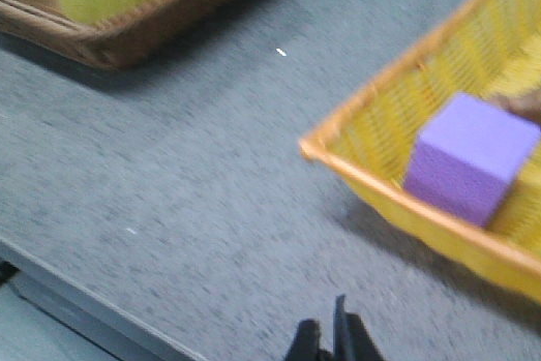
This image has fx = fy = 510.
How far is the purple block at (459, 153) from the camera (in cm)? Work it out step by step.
Physical span ≈ 6.0 cm
Edge pixels: (419, 135), (514, 178)
Span in the image = √((514 - 419)² + (178 - 135)²) = 104 px
Depth = focal length · physical span / span in the image = 510 · 6.0 / 104 = 29.4 cm
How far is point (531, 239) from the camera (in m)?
0.342
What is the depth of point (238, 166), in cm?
39.3
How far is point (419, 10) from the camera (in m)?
0.551
